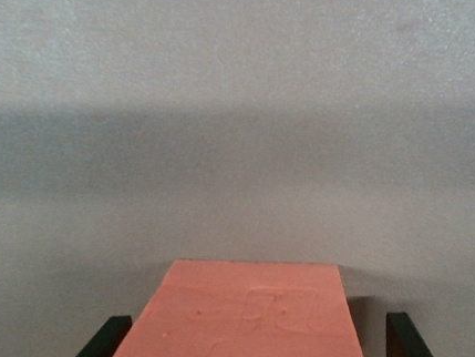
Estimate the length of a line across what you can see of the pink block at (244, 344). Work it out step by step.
Actual size: about 6.0 cm
Endpoints: (122, 344), (358, 344)
Size in pixels = 358 - 122 = 236 px
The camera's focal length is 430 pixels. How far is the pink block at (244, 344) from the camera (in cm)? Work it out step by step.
Depth = focal length * actual size / size in pixels = 430 * 6.0 / 236 = 10.9 cm
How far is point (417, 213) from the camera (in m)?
0.15
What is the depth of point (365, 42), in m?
0.14
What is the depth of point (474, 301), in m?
0.16
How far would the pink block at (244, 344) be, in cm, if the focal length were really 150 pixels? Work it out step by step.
Depth = focal length * actual size / size in pixels = 150 * 6.0 / 236 = 3.8 cm
